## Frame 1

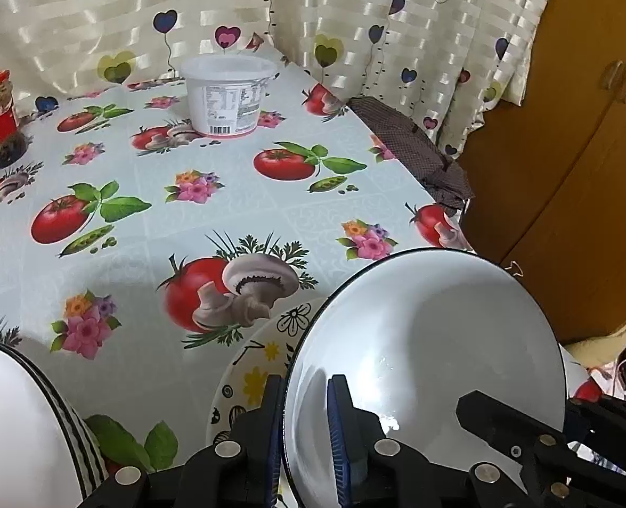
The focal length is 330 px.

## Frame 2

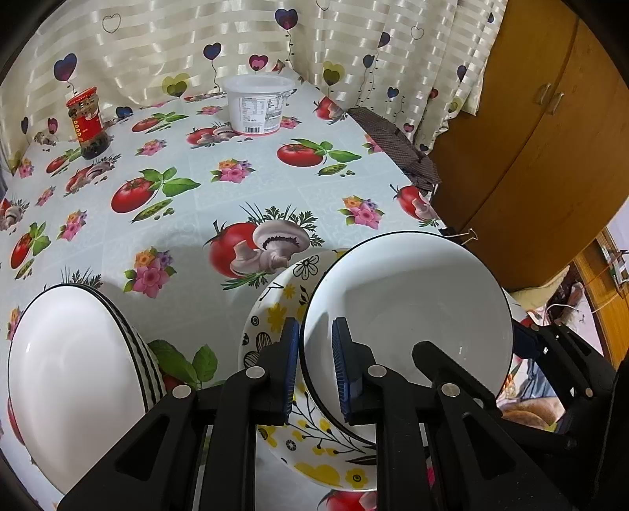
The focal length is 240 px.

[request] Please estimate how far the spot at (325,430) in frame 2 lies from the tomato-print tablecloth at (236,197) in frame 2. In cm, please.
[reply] 25.4
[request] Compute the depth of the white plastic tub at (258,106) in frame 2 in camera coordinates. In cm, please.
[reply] 30.5
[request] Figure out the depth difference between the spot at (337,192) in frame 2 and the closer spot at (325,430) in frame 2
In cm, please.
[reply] 15.7
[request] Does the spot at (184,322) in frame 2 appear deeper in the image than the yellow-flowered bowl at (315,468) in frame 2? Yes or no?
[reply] Yes.
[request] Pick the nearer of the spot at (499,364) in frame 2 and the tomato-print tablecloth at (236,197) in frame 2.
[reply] spot at (499,364) in frame 2
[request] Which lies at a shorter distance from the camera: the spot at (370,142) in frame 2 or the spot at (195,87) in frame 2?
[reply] spot at (370,142) in frame 2
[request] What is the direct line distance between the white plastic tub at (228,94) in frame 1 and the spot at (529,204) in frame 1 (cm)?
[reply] 86.2
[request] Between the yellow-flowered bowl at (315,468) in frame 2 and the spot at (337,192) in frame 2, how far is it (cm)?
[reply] 29.1
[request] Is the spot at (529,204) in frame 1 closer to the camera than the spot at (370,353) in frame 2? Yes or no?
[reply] No.
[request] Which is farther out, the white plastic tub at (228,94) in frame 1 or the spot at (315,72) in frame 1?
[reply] spot at (315,72) in frame 1
